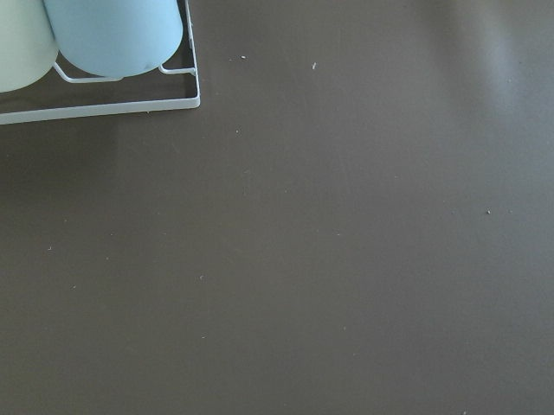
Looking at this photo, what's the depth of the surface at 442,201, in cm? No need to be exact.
Approximately 35 centimetres.
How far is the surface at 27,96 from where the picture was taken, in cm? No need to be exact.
31 centimetres, roughly.
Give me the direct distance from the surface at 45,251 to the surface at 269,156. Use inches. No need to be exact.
I'd say 7 inches.
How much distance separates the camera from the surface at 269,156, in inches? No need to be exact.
Looks like 13 inches.
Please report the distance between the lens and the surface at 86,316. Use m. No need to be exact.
It's roughly 0.28 metres from the lens.
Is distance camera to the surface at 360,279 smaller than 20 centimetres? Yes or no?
No
